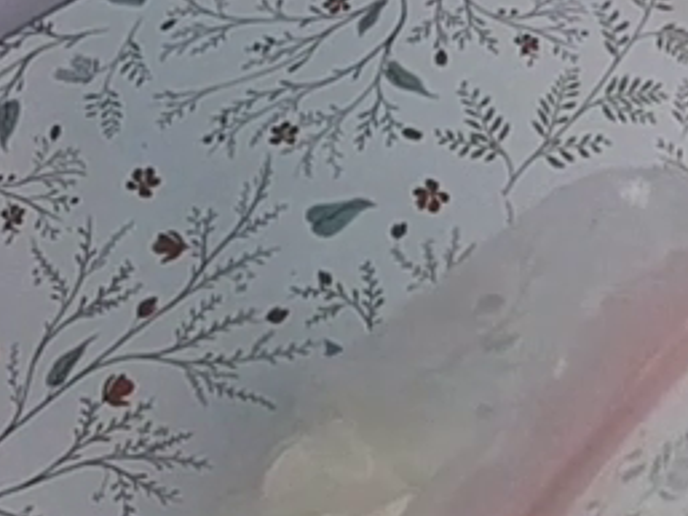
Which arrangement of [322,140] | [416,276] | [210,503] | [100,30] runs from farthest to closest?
[100,30] > [322,140] > [416,276] > [210,503]

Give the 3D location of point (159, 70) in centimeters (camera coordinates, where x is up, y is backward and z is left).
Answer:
(10.1, -47.9, 9.9)

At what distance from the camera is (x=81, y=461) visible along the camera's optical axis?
1.279 ft

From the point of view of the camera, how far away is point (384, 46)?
1.562 feet

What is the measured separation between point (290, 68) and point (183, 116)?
6.2cm

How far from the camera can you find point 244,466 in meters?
0.384

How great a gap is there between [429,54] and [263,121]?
9.4 centimetres

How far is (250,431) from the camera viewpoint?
39.2 centimetres

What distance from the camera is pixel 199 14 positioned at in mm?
494

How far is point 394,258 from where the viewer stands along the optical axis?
42.3 centimetres

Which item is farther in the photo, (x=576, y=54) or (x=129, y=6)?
(x=129, y=6)

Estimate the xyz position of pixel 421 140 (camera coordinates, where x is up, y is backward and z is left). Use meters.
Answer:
(0.058, -0.449, -0.038)

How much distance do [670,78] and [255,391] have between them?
26.9cm

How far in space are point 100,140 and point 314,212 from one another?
122 millimetres

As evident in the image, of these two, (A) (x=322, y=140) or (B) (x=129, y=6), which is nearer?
(A) (x=322, y=140)

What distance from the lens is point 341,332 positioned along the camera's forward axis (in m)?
0.408

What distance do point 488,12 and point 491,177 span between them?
106mm

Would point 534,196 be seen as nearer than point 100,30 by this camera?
Yes

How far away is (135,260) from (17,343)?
2.75 inches

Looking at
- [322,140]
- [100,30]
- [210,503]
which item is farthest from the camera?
[100,30]

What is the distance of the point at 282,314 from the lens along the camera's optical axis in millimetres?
414

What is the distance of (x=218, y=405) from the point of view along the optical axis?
0.398 m

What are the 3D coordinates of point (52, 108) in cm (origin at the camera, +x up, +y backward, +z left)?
(8.2, -47.4, 15.8)
